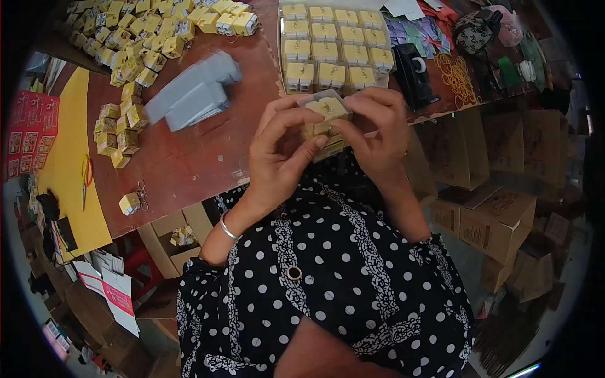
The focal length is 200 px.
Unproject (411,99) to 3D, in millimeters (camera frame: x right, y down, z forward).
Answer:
(248, -185, 359)

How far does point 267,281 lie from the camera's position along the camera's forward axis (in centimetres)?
20.1

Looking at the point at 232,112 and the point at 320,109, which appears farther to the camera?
the point at 232,112

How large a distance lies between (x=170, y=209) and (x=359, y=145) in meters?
0.418

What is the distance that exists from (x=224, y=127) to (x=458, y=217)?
1221 mm

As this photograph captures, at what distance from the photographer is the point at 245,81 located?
0.356 m

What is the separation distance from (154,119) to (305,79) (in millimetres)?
316

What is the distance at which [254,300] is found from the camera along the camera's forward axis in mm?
186

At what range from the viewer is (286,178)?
0.220 m

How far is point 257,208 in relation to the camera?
0.251 metres

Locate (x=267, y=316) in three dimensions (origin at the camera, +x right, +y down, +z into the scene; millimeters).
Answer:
(-36, 145, 172)

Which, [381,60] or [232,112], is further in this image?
[232,112]

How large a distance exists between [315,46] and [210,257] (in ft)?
1.347

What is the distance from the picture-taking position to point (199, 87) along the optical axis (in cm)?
29.6

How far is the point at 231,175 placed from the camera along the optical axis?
15.02 inches

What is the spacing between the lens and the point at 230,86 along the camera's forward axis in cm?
35.3

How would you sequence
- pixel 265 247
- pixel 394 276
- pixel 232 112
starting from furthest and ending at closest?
pixel 232 112 → pixel 265 247 → pixel 394 276

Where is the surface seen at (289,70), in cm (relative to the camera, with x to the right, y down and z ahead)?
(-1.9, -18.2, 28.0)

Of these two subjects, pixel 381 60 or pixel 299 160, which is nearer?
pixel 299 160

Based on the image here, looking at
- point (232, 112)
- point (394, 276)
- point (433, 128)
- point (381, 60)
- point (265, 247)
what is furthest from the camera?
point (433, 128)

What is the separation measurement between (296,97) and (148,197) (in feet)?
1.375

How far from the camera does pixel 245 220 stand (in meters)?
0.266

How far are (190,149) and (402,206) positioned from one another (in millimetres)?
420
